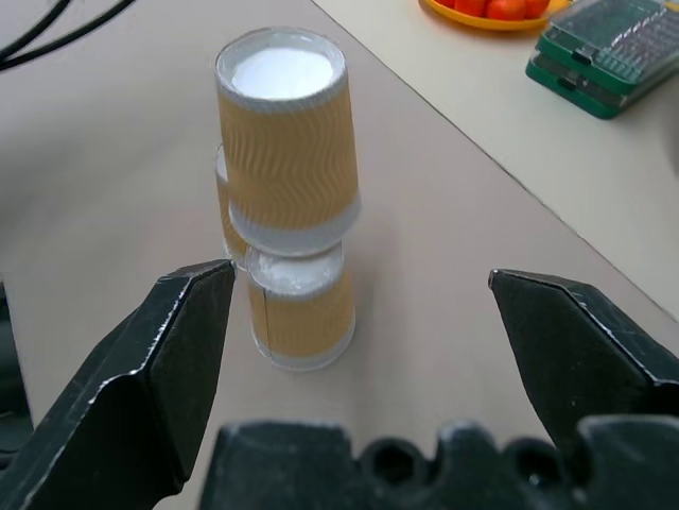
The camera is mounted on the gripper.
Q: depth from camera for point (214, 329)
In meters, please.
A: 0.085 meters
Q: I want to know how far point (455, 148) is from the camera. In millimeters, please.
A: 381 millimeters
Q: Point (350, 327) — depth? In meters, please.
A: 0.261 meters
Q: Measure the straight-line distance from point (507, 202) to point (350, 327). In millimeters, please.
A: 179 millimeters
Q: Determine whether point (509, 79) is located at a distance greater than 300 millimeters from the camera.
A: yes
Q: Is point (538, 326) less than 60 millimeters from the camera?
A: no
